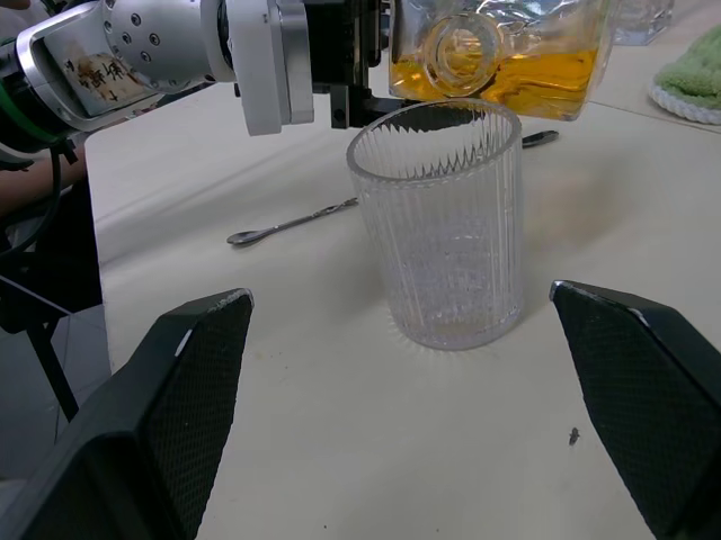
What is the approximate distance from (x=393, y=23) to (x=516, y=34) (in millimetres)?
57

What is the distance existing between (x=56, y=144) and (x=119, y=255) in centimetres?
9.3

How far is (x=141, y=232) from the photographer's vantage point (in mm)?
363

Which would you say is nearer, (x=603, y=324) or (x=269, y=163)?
(x=603, y=324)

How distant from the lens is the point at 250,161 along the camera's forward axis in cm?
41.8

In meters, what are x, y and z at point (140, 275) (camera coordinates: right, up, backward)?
(-0.158, -0.006, -0.316)

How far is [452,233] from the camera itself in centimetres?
16.7

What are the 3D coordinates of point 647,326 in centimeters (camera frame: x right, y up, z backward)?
(4.6, -1.0, -7.1)

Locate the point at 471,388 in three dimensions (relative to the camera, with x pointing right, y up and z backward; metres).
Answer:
(0.048, -0.053, -0.192)

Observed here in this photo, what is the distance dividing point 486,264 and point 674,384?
0.12 m

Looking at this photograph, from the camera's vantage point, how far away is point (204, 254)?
0.32 metres

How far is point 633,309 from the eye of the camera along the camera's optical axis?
0.246ft

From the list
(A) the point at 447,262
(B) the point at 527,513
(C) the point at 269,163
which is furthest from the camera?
(C) the point at 269,163

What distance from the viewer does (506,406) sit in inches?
7.16

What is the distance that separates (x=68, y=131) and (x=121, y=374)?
0.27 metres

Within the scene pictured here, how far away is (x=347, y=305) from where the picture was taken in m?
0.25

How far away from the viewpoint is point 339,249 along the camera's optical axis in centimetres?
28.6

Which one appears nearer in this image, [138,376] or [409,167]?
[138,376]

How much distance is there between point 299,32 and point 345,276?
0.430 ft

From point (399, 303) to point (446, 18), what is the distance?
0.431 ft

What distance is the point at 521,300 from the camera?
211 millimetres

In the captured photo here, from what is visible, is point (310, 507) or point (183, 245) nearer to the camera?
point (310, 507)

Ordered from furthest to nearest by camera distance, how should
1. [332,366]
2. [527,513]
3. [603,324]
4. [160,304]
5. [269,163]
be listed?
[269,163] > [160,304] > [332,366] > [527,513] > [603,324]
